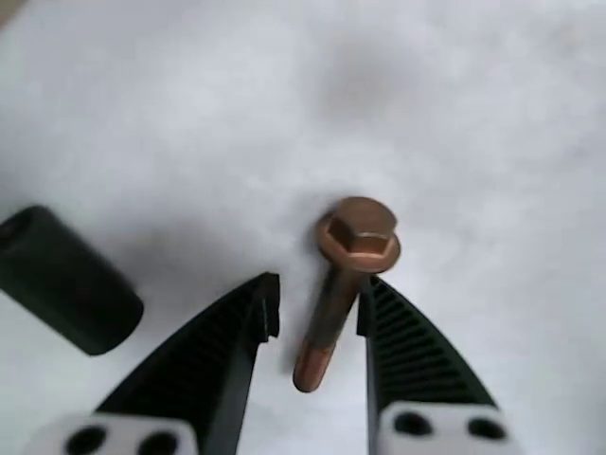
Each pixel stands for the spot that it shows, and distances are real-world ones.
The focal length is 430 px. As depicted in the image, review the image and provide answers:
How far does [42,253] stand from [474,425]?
9.6cm

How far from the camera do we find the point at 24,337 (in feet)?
0.440

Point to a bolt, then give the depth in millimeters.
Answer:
(359, 232), 104 millimeters

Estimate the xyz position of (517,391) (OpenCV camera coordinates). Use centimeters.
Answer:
(8.7, 6.6, 17.5)

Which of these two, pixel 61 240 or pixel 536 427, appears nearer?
pixel 61 240

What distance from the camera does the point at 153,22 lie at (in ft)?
0.285

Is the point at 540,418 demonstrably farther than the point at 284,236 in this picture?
Yes

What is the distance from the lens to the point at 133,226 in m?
0.114

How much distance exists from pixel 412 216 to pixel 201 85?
65 millimetres

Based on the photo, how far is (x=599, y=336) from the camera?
0.159 metres

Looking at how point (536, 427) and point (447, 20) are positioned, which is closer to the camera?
point (447, 20)

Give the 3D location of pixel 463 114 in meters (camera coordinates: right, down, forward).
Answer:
(0.038, -0.028, 0.103)

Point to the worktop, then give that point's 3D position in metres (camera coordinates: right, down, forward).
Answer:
[454, 114], at (0.036, -0.027, 0.103)

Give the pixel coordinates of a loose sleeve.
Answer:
(66, 279)

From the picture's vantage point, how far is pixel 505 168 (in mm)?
112

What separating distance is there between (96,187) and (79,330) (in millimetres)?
35

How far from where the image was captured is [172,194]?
0.362 feet

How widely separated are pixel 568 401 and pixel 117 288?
188 mm

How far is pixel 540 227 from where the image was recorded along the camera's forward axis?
12.5cm

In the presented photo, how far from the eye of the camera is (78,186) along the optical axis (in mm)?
106
